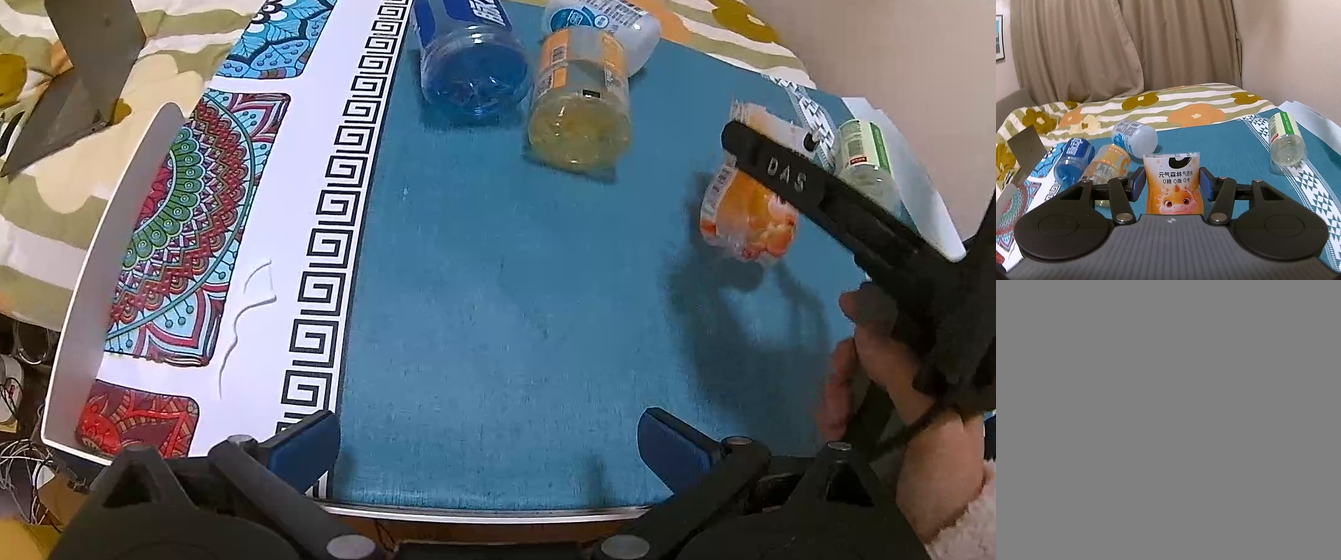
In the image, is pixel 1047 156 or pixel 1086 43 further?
pixel 1086 43

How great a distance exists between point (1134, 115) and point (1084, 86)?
83.5 cm

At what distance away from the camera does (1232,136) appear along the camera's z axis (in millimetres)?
311

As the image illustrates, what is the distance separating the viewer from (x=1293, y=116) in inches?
9.08

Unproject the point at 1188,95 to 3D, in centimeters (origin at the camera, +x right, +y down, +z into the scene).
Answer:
(11.9, -24.7, 104.4)

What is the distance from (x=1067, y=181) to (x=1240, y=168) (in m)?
0.28

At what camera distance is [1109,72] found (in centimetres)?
123.3

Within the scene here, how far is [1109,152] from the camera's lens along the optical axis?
21.9 cm

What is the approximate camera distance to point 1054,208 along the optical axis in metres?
0.05

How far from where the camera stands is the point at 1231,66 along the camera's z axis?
1.32m

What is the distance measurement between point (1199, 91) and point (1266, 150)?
86.9cm

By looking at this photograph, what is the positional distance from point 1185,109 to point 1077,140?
691 millimetres

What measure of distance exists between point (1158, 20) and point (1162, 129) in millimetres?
987

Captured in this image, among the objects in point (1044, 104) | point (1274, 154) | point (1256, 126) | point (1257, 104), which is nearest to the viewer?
point (1274, 154)

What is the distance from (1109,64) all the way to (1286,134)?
1.34 metres

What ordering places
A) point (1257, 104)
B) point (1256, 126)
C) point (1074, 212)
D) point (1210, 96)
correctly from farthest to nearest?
point (1210, 96)
point (1257, 104)
point (1256, 126)
point (1074, 212)

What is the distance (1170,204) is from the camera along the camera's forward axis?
0.376 ft

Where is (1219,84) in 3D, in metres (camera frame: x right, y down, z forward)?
(0.401, -0.393, 1.241)

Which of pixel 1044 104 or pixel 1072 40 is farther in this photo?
pixel 1044 104

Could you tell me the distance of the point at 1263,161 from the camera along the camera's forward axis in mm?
234

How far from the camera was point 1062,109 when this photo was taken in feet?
3.96

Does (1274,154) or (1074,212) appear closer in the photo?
(1074,212)

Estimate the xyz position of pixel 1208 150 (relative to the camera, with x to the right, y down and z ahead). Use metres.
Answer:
(0.068, 0.033, 0.282)
